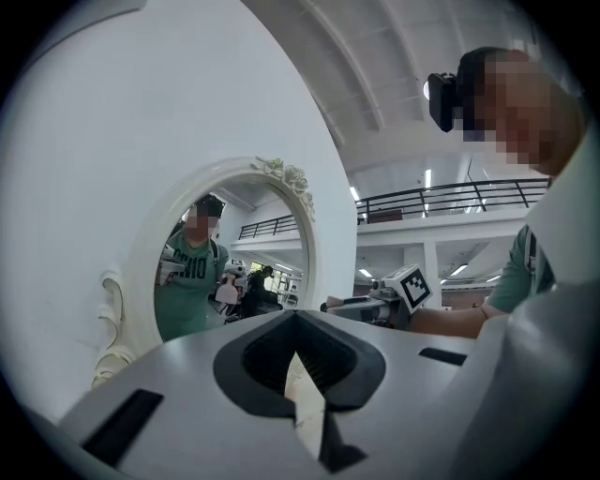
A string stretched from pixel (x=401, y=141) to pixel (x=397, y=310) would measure 18.2 feet.
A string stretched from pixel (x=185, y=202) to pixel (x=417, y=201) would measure 13.1 feet.
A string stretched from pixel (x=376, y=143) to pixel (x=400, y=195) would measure 7.4 feet.
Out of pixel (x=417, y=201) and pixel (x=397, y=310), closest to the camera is pixel (x=397, y=310).
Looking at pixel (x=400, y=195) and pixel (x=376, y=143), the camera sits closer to pixel (x=400, y=195).
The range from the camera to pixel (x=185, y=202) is 0.6 feet.
